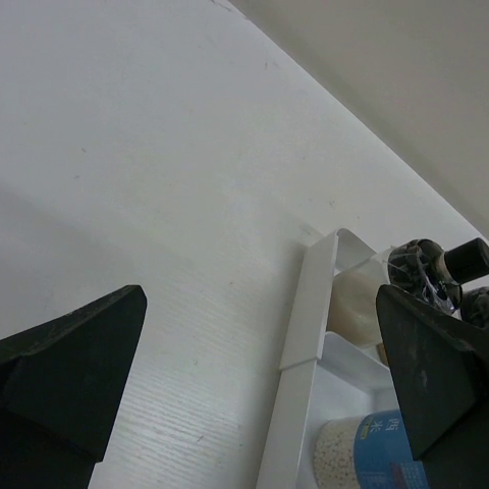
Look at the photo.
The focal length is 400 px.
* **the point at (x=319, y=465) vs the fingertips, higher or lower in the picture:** Lower.
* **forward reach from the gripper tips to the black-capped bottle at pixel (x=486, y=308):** 8 cm.
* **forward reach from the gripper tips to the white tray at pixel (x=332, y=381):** 4 cm.
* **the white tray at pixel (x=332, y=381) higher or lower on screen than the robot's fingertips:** Lower.
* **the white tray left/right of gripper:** Right.
